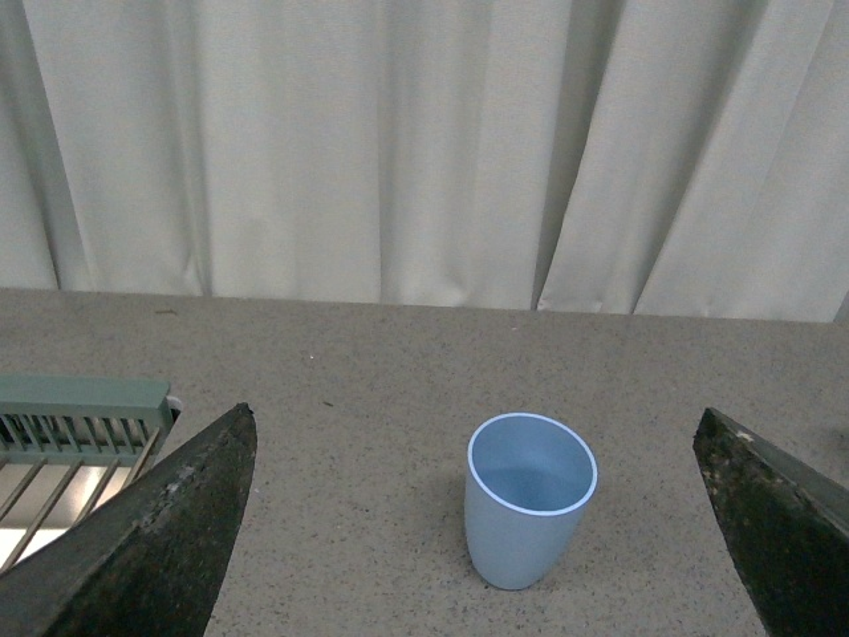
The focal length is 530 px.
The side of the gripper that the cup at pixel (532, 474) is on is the right.
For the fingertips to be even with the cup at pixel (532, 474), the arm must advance 192 mm.
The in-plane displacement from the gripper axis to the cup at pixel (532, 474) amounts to 68 mm to the right and 206 mm down.
